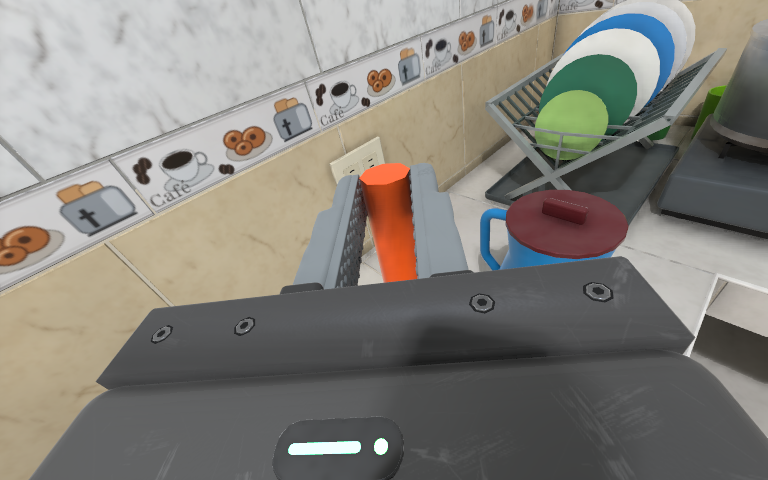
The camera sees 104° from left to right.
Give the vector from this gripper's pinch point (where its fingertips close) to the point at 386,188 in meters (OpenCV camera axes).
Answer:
(-0.001, 0.004, -0.018)

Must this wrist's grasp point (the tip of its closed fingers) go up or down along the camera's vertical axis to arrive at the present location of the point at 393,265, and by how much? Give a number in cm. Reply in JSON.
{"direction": "down", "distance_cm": 3.9}

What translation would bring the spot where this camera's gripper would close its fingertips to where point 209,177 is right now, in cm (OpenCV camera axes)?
(-22.6, -5.4, 24.0)

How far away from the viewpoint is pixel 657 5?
1.765 ft

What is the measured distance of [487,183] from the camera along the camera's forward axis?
2.468 feet

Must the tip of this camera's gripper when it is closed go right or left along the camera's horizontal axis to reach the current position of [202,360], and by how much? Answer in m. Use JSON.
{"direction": "left", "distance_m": 0.039}

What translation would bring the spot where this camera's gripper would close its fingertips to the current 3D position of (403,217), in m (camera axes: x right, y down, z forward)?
(0.007, 0.015, -0.006)

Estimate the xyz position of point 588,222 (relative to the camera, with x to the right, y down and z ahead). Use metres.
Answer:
(0.217, -0.019, 0.324)

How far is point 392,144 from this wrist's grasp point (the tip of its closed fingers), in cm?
46.5

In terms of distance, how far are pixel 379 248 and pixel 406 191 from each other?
0.117 ft

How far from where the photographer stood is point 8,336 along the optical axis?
0.316m

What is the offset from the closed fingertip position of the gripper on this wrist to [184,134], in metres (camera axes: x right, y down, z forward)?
(-0.236, -0.098, 0.206)

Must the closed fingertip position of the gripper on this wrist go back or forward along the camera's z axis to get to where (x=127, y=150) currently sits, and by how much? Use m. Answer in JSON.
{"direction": "forward", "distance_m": 0.178}

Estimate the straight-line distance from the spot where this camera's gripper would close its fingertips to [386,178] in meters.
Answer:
0.014

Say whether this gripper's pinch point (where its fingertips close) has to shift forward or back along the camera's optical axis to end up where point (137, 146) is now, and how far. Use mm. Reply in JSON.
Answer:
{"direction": "forward", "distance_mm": 182}

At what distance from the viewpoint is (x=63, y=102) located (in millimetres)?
284

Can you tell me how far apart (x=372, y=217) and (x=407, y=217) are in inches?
0.67

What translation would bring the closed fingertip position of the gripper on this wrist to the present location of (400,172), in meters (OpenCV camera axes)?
(0.006, -0.005, -0.011)

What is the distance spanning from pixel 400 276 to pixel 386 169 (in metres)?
0.057

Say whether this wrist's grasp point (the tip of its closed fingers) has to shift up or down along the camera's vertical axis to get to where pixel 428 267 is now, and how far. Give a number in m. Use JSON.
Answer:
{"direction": "down", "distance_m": 0.034}
